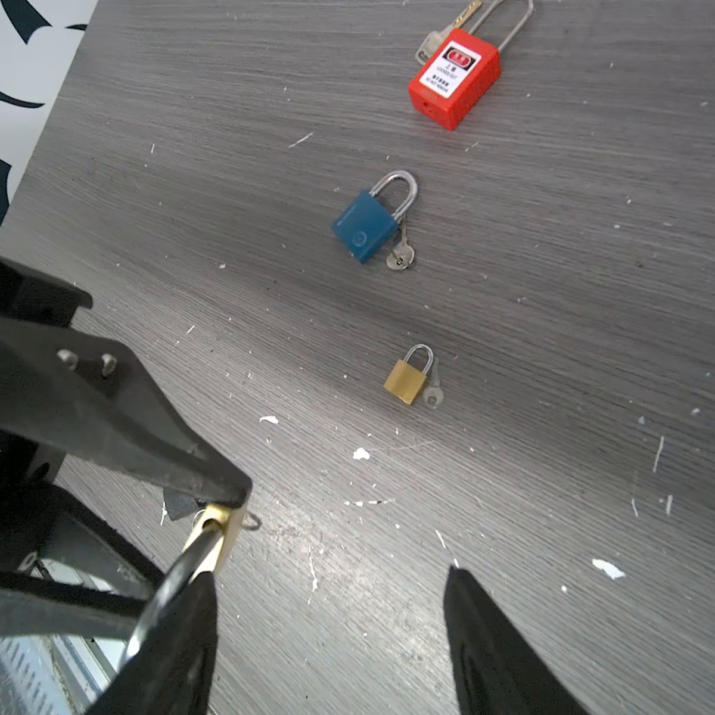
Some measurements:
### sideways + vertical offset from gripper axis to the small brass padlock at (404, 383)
It's 4.6 centimeters to the right and 3.4 centimeters down in the gripper's frame.

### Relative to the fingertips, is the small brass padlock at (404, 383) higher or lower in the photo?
In the photo, the small brass padlock at (404, 383) appears higher than the fingertips.

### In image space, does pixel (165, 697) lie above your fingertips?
No.

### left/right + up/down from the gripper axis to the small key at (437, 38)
Aligning the claw with the small key at (437, 38) in the gripper frame takes 7.9 centimeters to the right and 15.3 centimeters up.

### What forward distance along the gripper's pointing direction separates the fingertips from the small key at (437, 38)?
29.6 centimeters from the fingertips.

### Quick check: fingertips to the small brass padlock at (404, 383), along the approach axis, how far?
Estimated 15.0 centimeters.

